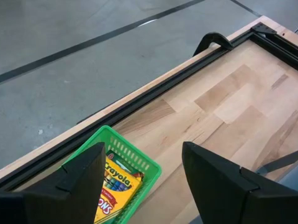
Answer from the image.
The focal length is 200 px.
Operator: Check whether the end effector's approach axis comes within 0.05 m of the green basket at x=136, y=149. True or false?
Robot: false
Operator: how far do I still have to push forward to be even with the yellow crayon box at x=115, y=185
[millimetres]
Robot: 141 mm or so.
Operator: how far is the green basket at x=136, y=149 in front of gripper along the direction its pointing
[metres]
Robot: Estimated 0.168 m.
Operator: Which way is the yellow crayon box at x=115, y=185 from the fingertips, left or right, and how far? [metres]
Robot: Something like 0.027 m left.
